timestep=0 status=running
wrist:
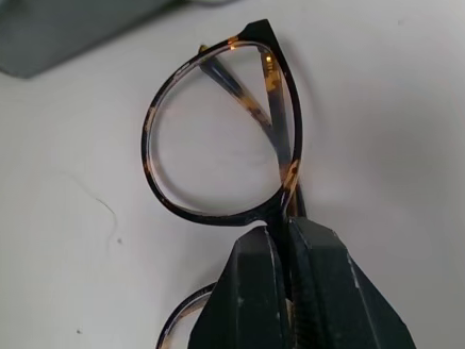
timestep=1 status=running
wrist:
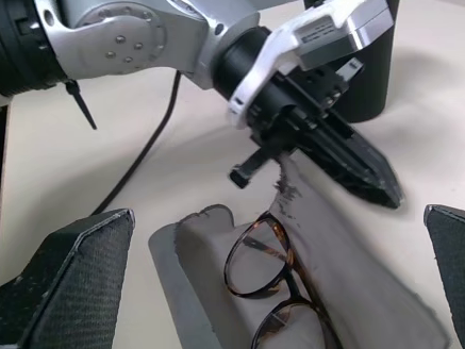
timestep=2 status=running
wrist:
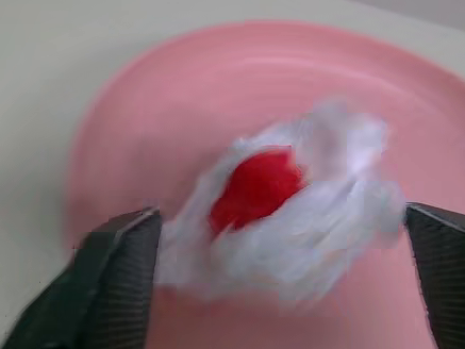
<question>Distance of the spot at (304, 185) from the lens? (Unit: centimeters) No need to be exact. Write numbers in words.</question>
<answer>Eleven centimetres</answer>
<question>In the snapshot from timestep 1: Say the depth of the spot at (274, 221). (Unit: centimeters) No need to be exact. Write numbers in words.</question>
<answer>Twenty-seven centimetres</answer>
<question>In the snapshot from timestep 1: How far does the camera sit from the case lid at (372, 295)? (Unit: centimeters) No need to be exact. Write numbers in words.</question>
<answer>Twenty-two centimetres</answer>
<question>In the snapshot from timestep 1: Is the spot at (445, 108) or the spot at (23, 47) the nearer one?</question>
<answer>The spot at (23, 47)</answer>
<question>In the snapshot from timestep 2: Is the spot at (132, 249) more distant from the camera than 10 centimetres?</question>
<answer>No</answer>
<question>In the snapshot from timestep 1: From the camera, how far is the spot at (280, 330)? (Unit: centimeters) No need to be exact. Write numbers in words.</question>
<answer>Twenty-one centimetres</answer>
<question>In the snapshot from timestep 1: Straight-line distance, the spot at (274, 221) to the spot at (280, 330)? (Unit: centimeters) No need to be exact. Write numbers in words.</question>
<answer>Eight centimetres</answer>
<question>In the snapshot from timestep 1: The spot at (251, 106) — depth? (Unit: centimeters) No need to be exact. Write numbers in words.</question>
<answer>Twenty-five centimetres</answer>
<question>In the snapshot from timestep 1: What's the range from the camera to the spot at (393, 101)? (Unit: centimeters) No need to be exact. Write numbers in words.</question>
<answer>Thirty-seven centimetres</answer>
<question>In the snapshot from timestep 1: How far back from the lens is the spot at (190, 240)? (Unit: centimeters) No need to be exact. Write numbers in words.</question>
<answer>Twenty-five centimetres</answer>
